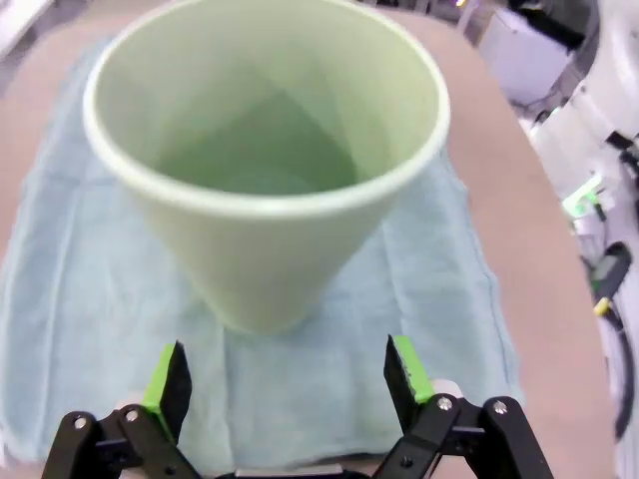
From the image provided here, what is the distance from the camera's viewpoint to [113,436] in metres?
0.081

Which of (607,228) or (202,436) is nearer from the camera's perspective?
(202,436)

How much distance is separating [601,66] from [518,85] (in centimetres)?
170.1

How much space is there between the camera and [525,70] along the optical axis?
156.9 centimetres

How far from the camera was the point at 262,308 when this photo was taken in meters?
0.139

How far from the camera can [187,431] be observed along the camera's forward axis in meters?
0.169

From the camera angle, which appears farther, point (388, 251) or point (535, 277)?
point (535, 277)

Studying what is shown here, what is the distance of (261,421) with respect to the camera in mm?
179

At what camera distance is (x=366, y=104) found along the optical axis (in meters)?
0.116

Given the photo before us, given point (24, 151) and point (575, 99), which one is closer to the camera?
point (24, 151)

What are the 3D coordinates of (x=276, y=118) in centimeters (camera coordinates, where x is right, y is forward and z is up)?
(-1.4, 13.7, 5.1)

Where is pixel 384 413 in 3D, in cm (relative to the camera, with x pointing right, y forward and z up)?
(4.0, 18.3, -9.2)

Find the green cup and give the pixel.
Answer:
[270,189]

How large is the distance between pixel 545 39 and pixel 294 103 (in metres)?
2.009

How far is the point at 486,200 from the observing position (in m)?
0.285

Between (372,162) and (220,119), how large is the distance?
60 mm

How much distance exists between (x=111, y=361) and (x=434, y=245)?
0.711 ft

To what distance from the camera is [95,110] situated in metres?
0.073
